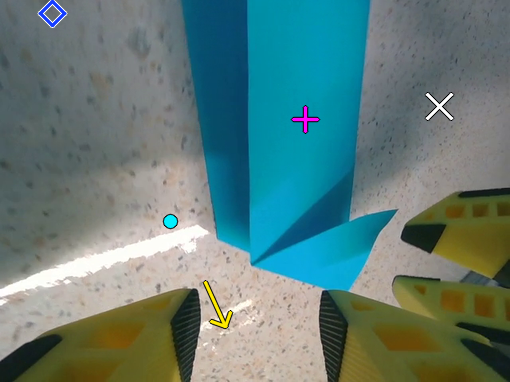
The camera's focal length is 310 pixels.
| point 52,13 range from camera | 0.08 metres. |
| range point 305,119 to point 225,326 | 0.11 metres. |
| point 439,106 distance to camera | 0.25 metres. |
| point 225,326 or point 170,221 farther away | Point 225,326. |
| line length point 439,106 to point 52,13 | 0.27 metres. |
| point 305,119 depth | 0.14 metres. |
